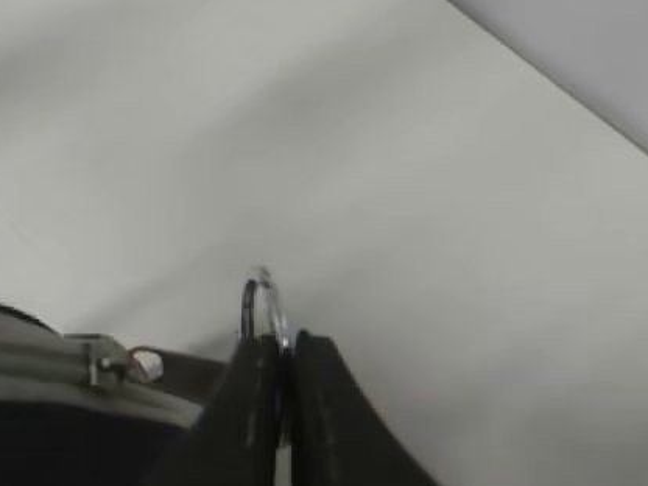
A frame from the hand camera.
distance from camera to pixel (92, 279)?
Options: 226 mm | 150 mm | 99 mm | 342 mm
342 mm
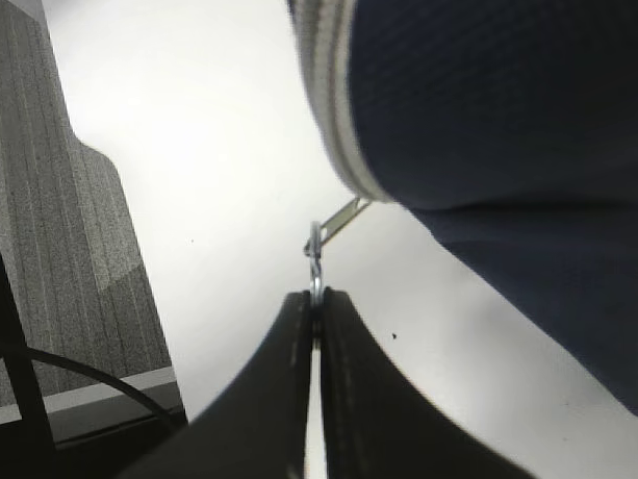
distance from camera to pixel (135, 204)?
Options: 305 mm | 664 mm
305 mm
